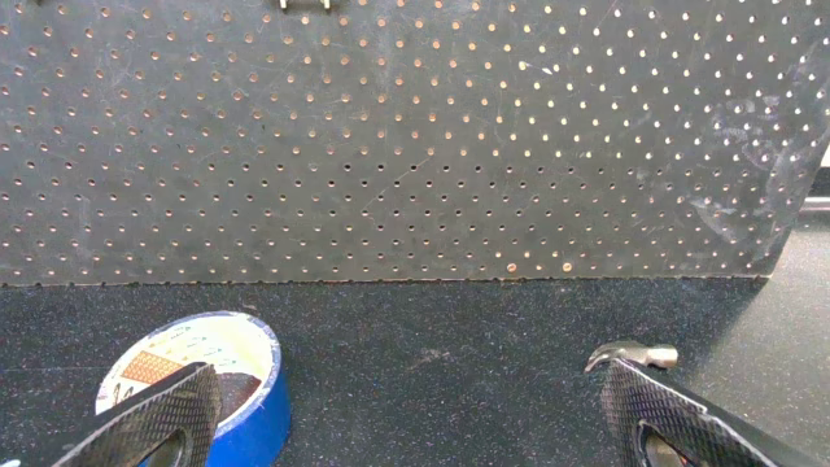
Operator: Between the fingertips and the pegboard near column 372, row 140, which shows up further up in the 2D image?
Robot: The pegboard near column 372, row 140.
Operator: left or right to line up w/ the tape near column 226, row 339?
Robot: left
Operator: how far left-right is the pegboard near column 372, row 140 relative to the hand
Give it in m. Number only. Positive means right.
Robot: -0.035
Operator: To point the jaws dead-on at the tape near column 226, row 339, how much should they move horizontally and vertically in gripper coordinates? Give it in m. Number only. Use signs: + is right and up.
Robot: [-0.119, -0.106]
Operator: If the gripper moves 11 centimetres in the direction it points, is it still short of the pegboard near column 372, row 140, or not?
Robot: Yes.
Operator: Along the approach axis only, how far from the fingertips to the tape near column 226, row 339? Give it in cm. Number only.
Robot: 12.6
